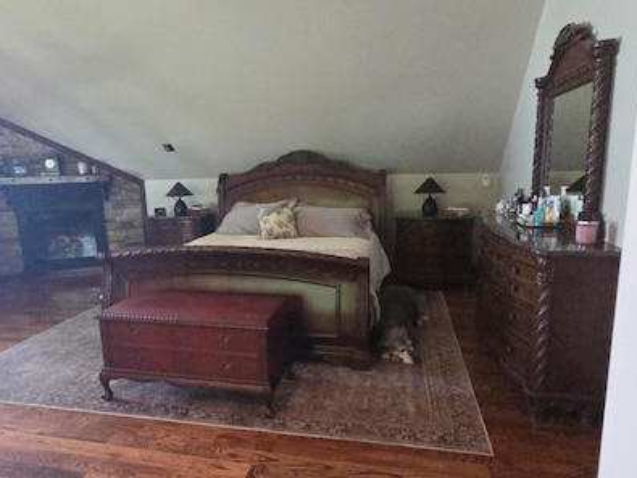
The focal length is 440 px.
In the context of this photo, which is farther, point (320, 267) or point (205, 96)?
point (205, 96)

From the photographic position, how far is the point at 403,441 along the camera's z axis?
209 cm

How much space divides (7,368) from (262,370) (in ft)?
6.23

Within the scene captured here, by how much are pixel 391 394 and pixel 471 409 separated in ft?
1.40

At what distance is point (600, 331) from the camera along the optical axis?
2119mm

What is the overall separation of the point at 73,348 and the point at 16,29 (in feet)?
8.20

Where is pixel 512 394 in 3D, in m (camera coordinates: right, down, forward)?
(1.08, 0.87, 2.49)

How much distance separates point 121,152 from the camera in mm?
4827

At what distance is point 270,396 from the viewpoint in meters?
2.28

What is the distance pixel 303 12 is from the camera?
295 cm

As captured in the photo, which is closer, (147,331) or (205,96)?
(147,331)

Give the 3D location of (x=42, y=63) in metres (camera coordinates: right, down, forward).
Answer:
(-2.35, -1.49, 3.69)

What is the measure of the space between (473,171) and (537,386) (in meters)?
2.81

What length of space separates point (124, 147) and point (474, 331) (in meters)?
3.93

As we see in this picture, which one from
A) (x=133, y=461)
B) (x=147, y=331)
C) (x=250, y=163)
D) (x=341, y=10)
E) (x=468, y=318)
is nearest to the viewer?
(x=133, y=461)

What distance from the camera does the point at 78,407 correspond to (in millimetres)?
2421

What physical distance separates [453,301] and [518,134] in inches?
61.3

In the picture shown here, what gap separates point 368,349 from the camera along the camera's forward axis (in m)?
2.81

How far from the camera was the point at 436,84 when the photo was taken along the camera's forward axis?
3.52m

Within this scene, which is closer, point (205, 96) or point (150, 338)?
point (150, 338)

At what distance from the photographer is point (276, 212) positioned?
4.04 meters

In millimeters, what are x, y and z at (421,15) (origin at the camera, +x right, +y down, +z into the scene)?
(679, -1473, 2920)

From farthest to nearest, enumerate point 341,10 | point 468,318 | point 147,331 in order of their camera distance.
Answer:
point 468,318, point 341,10, point 147,331
